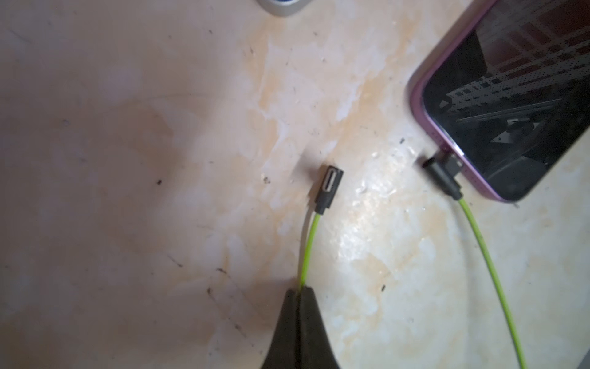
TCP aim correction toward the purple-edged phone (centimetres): 8.9 to the right, then 7.8 up
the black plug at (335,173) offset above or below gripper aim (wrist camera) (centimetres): 5.1 up
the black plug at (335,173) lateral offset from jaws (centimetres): 1.6 to the right
